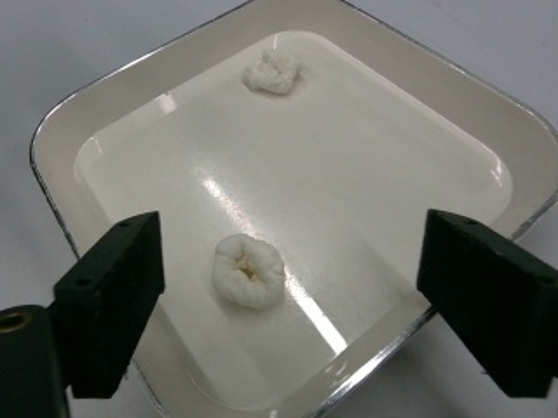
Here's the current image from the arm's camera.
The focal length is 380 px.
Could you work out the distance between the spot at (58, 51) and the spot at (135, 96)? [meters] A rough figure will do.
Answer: 0.08 meters
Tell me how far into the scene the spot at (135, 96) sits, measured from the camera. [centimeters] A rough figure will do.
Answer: 17 centimeters
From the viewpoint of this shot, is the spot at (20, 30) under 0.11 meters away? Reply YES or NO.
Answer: NO
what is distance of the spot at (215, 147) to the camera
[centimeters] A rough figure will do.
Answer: 16 centimeters
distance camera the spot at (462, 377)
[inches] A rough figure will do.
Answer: 4 inches
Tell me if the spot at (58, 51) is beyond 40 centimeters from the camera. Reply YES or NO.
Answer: NO
